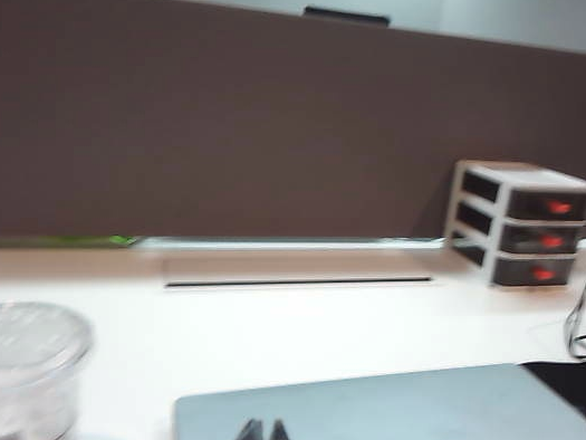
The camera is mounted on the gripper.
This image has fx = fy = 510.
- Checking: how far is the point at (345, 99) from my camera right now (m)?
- 0.733 m
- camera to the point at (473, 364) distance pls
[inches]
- 20.0 in
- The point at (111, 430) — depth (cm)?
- 37.9 cm
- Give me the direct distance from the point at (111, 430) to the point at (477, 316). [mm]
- 438 mm
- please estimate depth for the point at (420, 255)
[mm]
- 820 mm
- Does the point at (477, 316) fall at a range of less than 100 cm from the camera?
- yes
